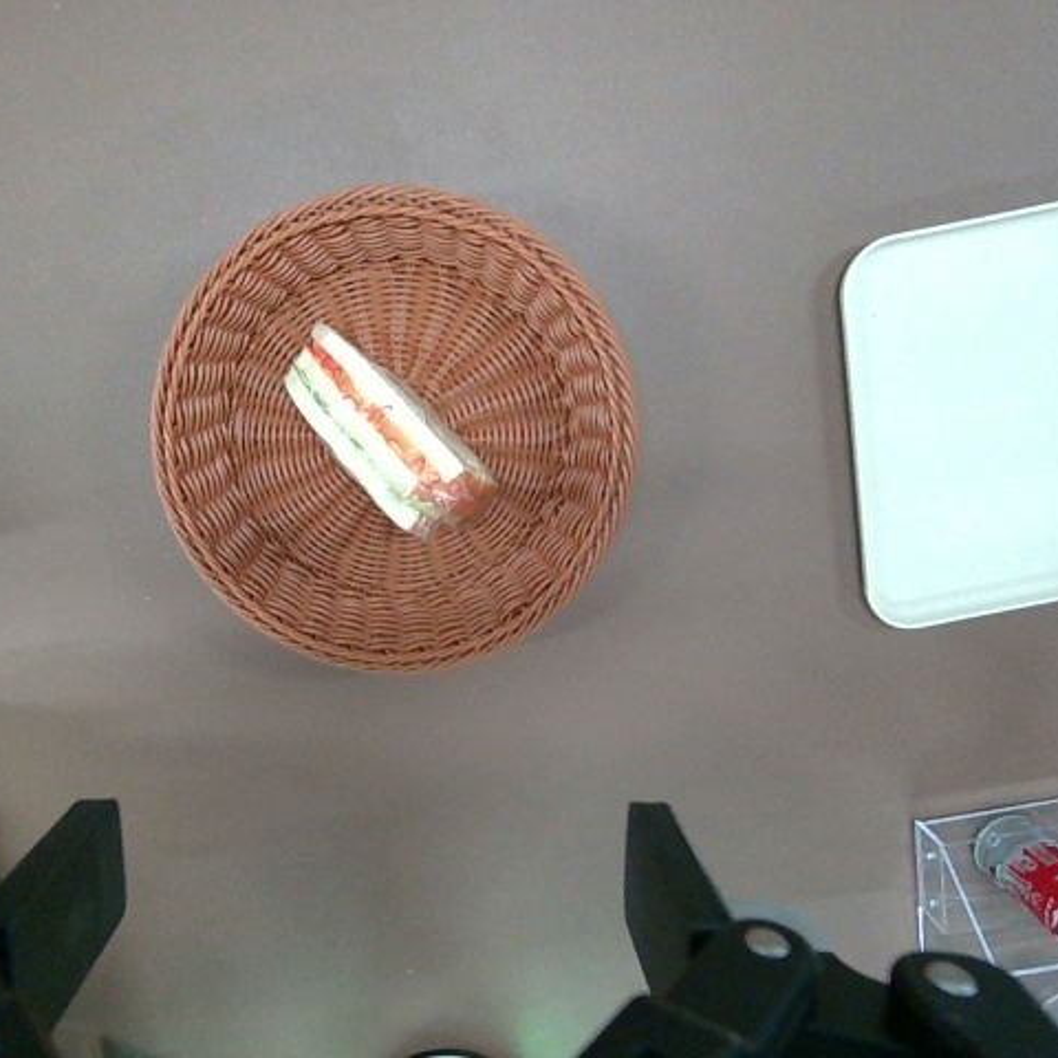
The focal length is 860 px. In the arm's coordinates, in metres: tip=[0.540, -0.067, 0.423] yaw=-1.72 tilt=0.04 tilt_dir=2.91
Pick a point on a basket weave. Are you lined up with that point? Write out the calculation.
Basket weave: pixel (441, 285)
Where the gripper would land: (420, 524)
Error right in the image ≈ 0.014 m
Error up in the image ≈ 0.130 m
Image right, in the arm's axes = (cos(yaw), sin(yaw)) = (cos(-1.72), sin(-1.72)) = (-0.149, -0.989)
Image up, in the arm's axes = (-sin(yaw), cos(yaw)) = (0.989, -0.149)
Move = error right × image right + error up × image up = 0.014 × (-0.149, -0.989) + 0.130 × (0.989, -0.149) = (0.126, -0.033) m
New position = tip + move = (0.540, -0.067) + (0.126, -0.033) = (0.666, -0.100) m
Length of the move = √(0.126² + (-0.033)²) = 0.130 m
Lined up (within 0.02 m)? 0.130 ≥ 0.02, so no
